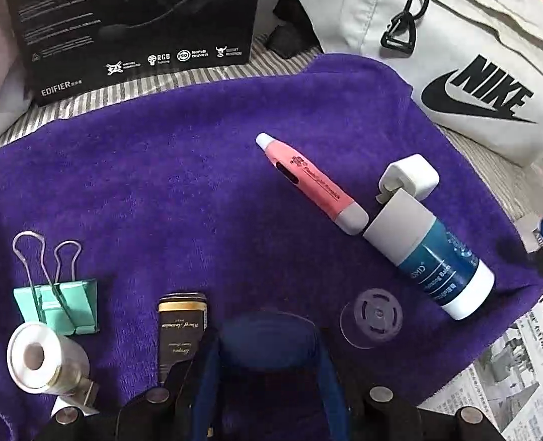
Query: Let me know the depth of the point at [341, 74]. [inches] Just the number.
Result: 8.7
Query: Depth of the point at [141, 380] from the viewer (inches)? Just the number.
Result: 4.5
Query: what is distance of the point at [117, 399] to the camera
[inches] Just the number.
Result: 4.2
Query: Which is the far one, the point at [394, 44] or the point at [185, 319]?
Result: point at [394, 44]
